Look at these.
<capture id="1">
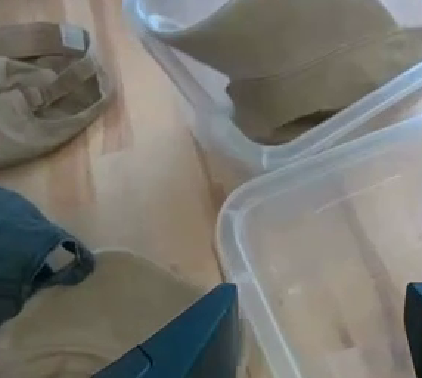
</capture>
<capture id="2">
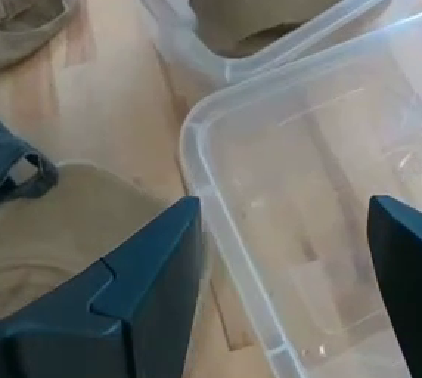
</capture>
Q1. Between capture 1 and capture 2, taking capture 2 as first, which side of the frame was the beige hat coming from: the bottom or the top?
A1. The top.

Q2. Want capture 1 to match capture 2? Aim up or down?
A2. Down.

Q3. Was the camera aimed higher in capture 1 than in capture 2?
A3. Yes.

